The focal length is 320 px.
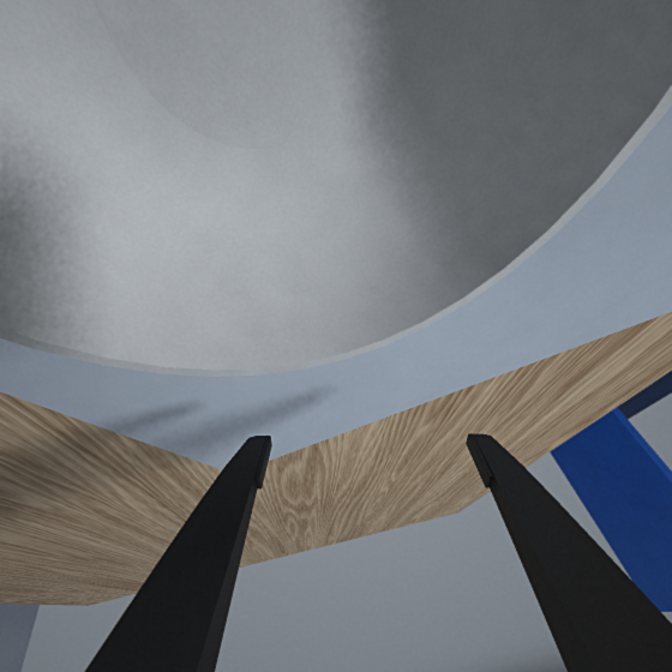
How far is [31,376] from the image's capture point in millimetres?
135

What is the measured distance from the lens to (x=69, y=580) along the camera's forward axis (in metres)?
0.429

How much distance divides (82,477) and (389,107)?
272 millimetres

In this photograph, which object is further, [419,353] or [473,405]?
[473,405]

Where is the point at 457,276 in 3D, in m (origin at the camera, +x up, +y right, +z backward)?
(0.016, 0.032, -0.085)

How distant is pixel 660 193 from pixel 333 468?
295 mm

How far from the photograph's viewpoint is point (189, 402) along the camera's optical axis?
175mm

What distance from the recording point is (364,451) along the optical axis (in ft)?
0.979

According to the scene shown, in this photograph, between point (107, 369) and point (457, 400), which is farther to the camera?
point (457, 400)

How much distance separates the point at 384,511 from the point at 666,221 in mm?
536

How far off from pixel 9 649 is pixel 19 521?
58.6 centimetres

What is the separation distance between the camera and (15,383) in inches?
5.37

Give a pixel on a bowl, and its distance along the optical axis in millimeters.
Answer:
(298,166), 91 millimeters

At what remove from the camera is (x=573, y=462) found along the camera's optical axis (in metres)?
1.634

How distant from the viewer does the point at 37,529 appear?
27.0cm

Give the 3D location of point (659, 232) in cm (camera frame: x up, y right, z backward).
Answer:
(4.9, 15.2, -15.3)

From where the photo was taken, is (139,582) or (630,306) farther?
(139,582)

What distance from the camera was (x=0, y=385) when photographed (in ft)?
0.445
